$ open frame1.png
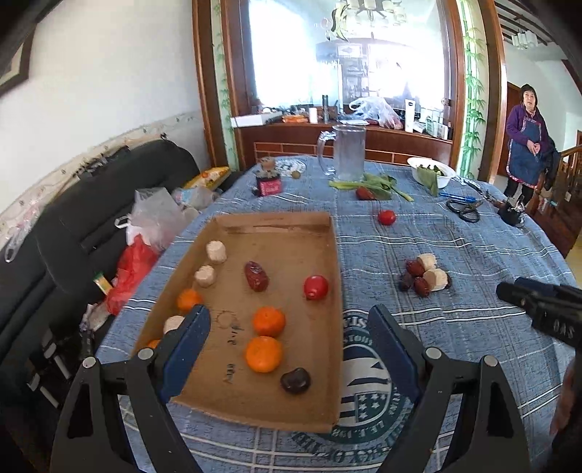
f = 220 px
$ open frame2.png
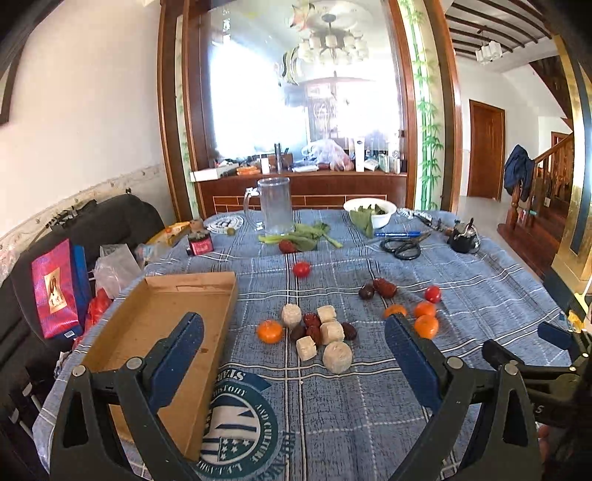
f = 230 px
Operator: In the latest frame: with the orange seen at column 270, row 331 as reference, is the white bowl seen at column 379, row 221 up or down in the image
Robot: Up.
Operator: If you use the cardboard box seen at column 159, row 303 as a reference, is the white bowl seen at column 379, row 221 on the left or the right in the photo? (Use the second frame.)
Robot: Right.
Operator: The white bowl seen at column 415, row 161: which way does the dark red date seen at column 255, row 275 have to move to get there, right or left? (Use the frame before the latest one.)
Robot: Right.
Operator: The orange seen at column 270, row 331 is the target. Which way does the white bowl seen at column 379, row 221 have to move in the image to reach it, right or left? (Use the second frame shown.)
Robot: Left.
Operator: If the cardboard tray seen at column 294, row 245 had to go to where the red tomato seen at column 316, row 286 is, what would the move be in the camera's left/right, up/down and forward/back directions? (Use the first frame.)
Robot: Right by 2.3 cm, down by 4.6 cm, back by 9.6 cm.
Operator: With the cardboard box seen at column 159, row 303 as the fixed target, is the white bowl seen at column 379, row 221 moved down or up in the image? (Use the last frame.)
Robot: Down.
